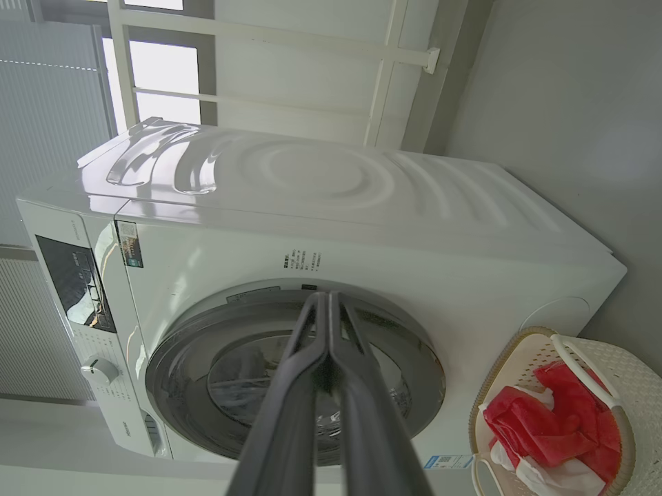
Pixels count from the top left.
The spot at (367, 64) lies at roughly 111.0 centimeters from the camera.
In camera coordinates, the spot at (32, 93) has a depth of 118.7 centimeters.
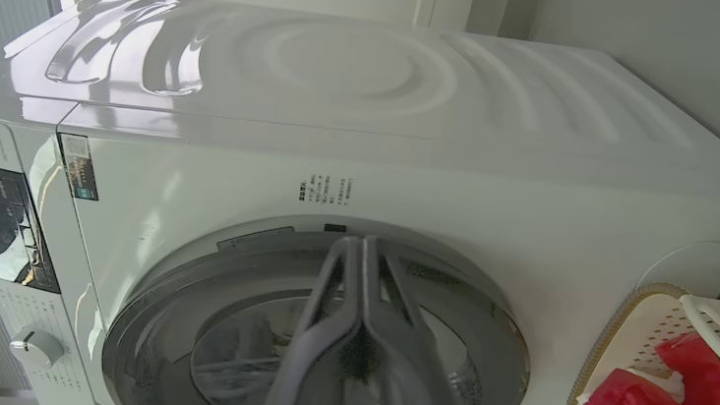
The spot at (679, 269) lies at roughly 50.0 centimeters from the camera.
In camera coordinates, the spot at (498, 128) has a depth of 49.5 centimeters.
